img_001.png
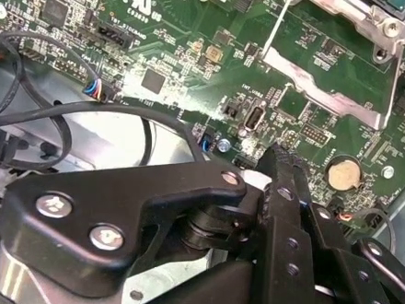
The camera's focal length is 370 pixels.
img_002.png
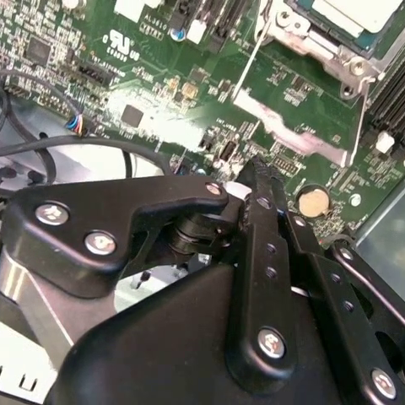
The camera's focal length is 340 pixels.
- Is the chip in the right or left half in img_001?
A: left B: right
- A
